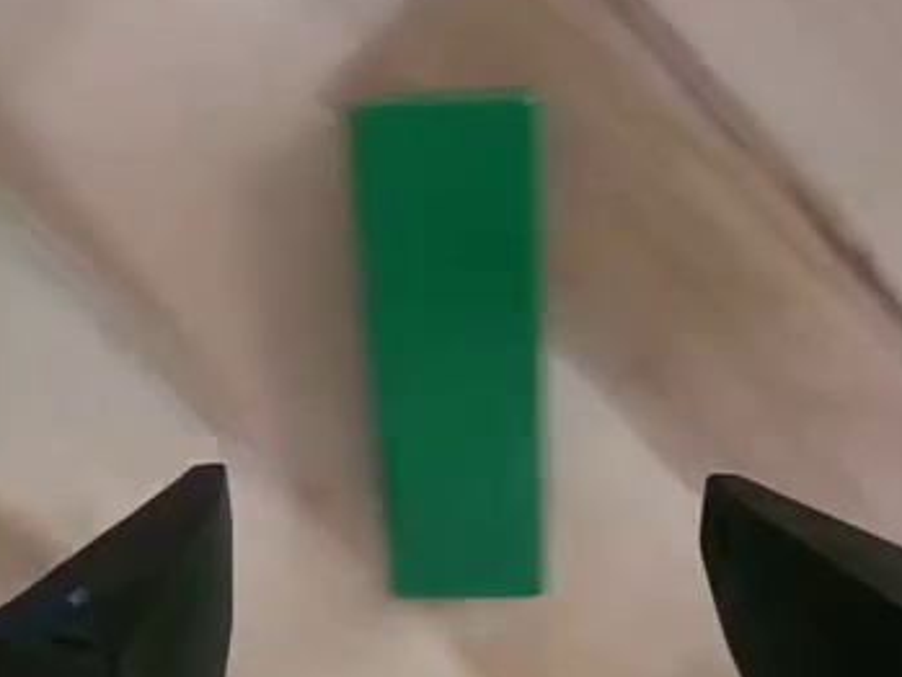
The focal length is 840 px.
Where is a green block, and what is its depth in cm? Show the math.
Position in the image: (451, 337)
Edge pixels: (363, 344), (541, 344)
Apparent size = 541 − 363 = 178 px
Actual size ≈ 2.7 cm
Distance = focal length × actual size ÷ apparent size = 840 × 2.7 ÷ 178 = 12.7 cm
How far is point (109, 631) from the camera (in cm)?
6.5
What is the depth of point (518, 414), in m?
0.130
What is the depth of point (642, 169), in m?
0.120
